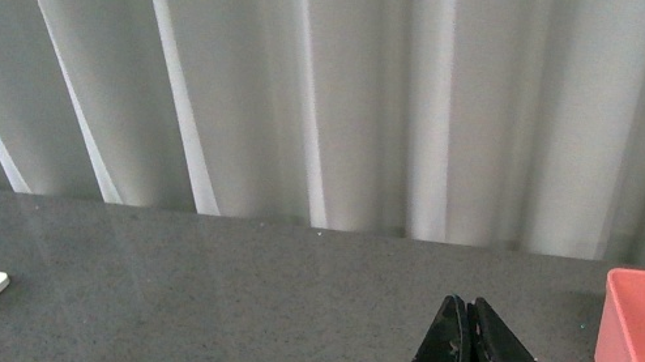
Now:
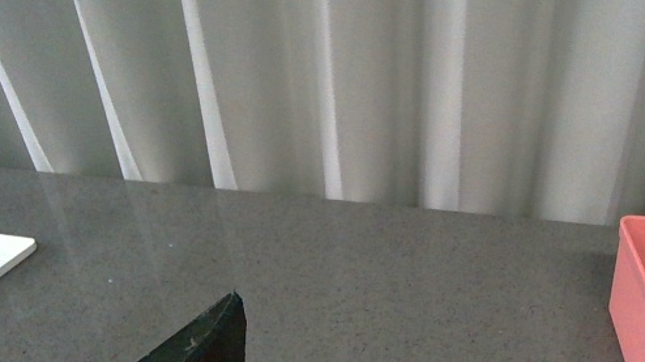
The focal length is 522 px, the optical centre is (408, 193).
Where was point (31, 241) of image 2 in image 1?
[4, 275]
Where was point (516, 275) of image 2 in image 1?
[501, 317]
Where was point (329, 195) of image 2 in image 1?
[313, 223]
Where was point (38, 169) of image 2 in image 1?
[14, 189]
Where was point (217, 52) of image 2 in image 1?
[194, 80]
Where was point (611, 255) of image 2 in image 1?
[599, 296]
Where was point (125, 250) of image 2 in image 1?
[102, 285]
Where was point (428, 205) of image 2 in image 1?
[415, 235]
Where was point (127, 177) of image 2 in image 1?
[106, 199]
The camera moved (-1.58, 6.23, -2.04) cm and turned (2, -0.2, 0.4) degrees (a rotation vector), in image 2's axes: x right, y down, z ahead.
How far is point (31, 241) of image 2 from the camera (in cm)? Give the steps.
Match in image 1: (4, 275)
Lens distortion: small
Without the rotation = (4, 275) rotated by (-2, 0.2, -0.4) degrees = (5, 296)
Shift in y = 296 - 241 = 55 px
Pixels from centre = 296 - 193 = 103 px
Depth = (focal length × move down - pixels from centre × move ahead) / shift = (522 × 6.23 - 103 × (-2.04)) / 55 = (3252.06 - (-210.12)) / 55 = 3462.18 / 55 = 62.9 cm
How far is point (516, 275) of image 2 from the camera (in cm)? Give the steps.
Match in image 1: (501, 317)
Lens distortion: small
Without the rotation = (501, 317) rotated by (-2, 0.2, -0.4) degrees = (505, 336)
Shift in y = 336 - 275 = 61 px
Pixels from centre = 336 - 193 = 143 px
Depth = (focal length × move down - pixels from centre × move ahead) / shift = (522 × 6.23 - 143 × (-2.04)) / 61 = (3252.06 - (-291.72)) / 61 = 3543.78 / 61 = 58.1 cm
